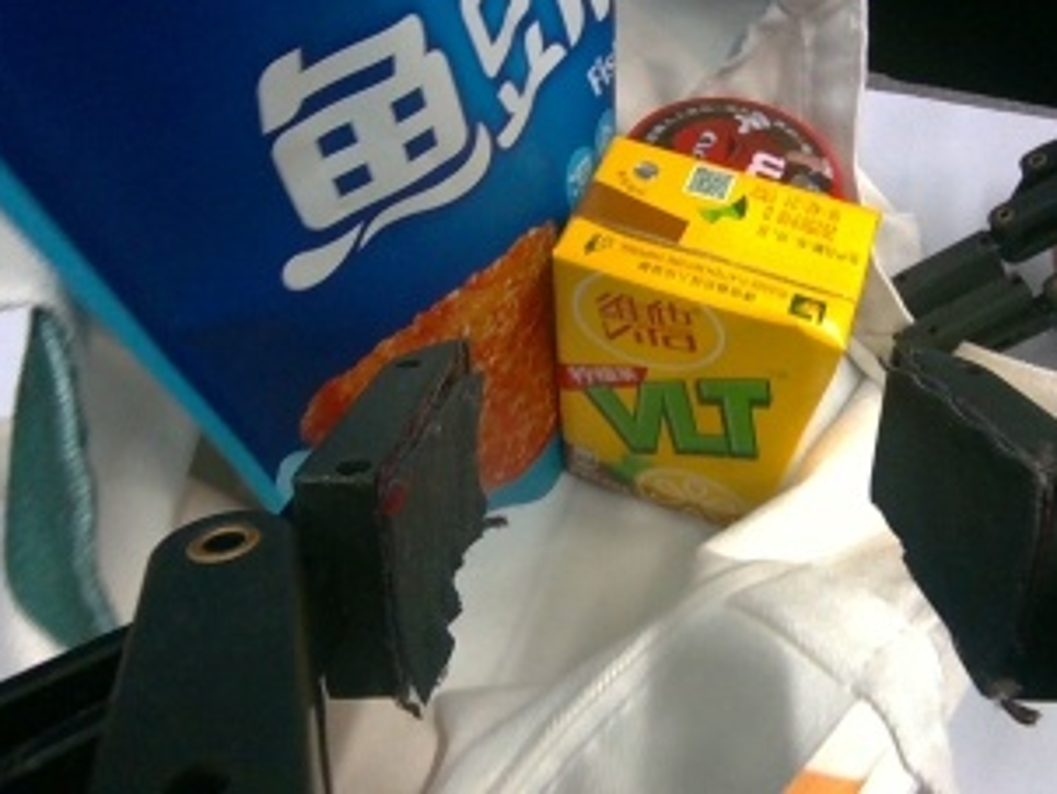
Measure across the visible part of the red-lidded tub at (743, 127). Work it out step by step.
True size ≈ 5.6 cm
Opposite edges: (659, 112), (838, 161)
Size in the image = √((838 − 659)² + (161 − 112)²) = 186 px
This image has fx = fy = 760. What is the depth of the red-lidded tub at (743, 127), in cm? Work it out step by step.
Depth = focal length × true size / size in the image = 760 × 5.6 / 186 = 22.9 cm
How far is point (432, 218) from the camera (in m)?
0.140
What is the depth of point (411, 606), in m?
0.077
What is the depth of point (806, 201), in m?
0.168
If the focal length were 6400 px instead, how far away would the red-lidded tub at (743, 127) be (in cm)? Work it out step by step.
Depth = focal length × true size / size in the image = 6400 × 5.6 / 186 = 192.7 cm
